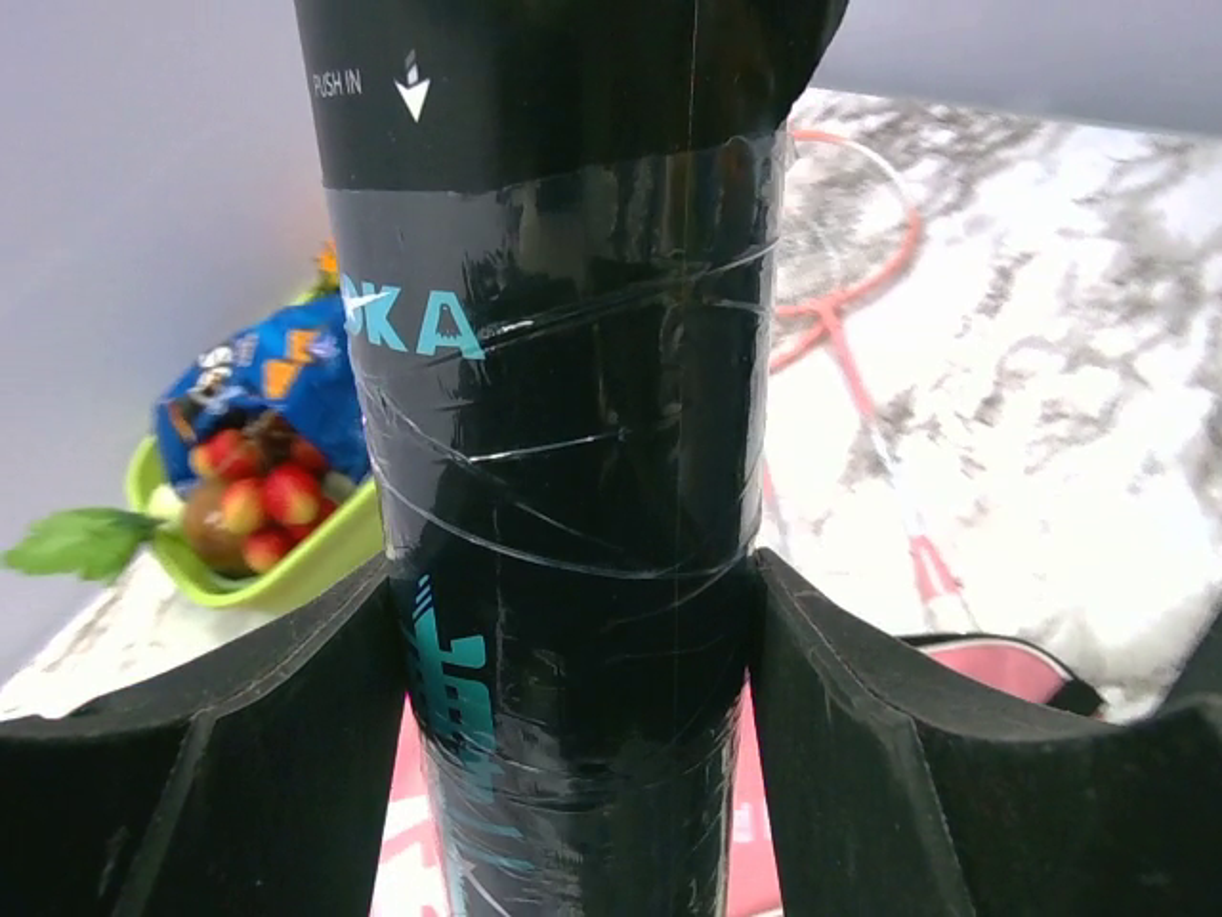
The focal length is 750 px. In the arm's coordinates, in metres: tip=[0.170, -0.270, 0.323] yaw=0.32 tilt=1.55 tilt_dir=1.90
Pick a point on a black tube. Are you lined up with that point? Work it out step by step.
Black tube: at (554, 170)
Where the gripper would land if it went straight down: (584, 561)
Error right in the image ≈ 0.028 m, ignoring height (the point only appears left of the landing spot because of the viewpoint)
Error up in the image ≈ 0.000 m
Image right, in the arm's axes = (cos(yaw), sin(yaw)) = (cos(0.32), sin(0.32)) = (0.949, 0.315)
Image up, in the arm's axes = (-sin(yaw), cos(yaw)) = (-0.315, 0.949)
Move = error right × image right + error up × image up = 0.028 × (0.949, 0.315) + 0.000 × (-0.315, 0.949) = (0.027, 0.009) m
New position = tip + move = (0.170, -0.270) + (0.027, 0.009) = (0.197, -0.261) m
Distance to move = √(0.027² + 0.009²) = 0.028 m
Lined up (within 0.02 m)? 0.028 ≥ 0.02, so no
